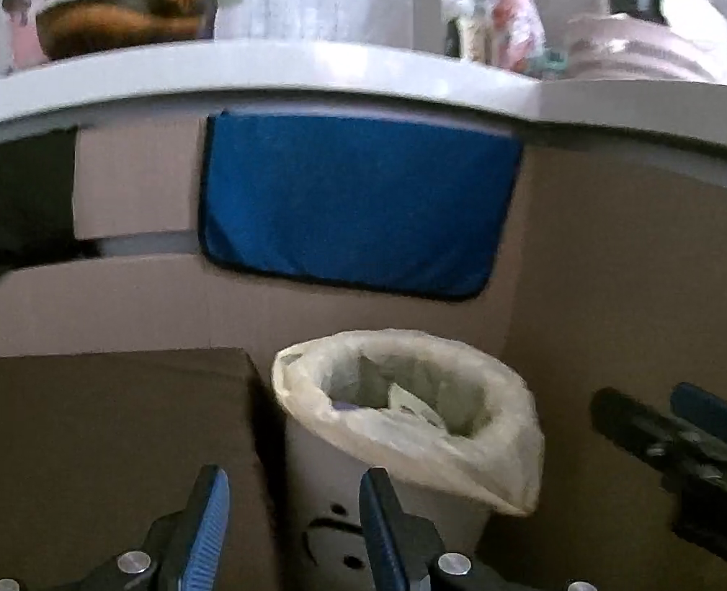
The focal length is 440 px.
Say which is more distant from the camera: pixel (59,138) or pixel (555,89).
Pixel (555,89) is further.
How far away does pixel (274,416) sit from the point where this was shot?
Estimated at 49.2 cm.
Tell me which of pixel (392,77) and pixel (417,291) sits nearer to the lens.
Pixel (392,77).
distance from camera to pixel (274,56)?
Around 40.4 cm.
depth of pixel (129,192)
Its depth is about 43.3 cm.
